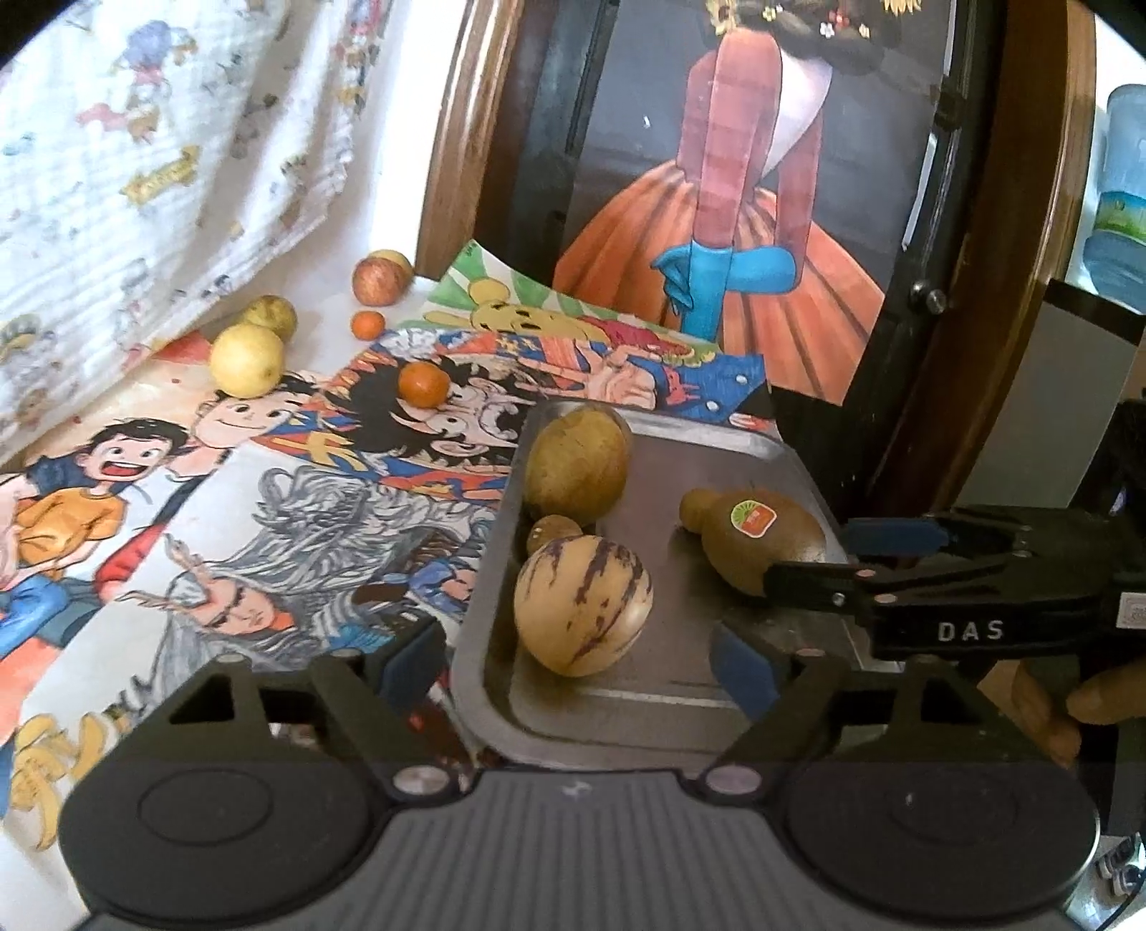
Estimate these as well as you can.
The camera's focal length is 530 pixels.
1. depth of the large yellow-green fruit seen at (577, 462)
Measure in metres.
Approximately 0.261 metres.
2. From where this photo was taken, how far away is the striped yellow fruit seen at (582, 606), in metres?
Its depth is about 0.178 metres.
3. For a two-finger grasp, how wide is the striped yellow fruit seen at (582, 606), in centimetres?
Maybe 4.8 centimetres.
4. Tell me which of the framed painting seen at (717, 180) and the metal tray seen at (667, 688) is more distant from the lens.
The framed painting is deeper.
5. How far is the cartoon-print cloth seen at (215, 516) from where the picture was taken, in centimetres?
Maybe 21.3 centimetres.
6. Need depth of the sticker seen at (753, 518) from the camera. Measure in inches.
Looks like 9.5 inches.
